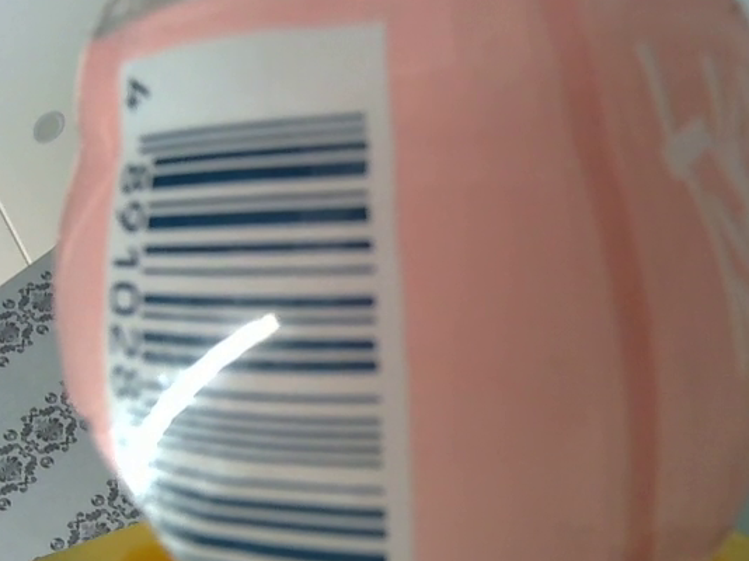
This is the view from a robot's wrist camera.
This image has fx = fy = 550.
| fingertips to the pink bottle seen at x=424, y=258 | 5.6 centimetres. |
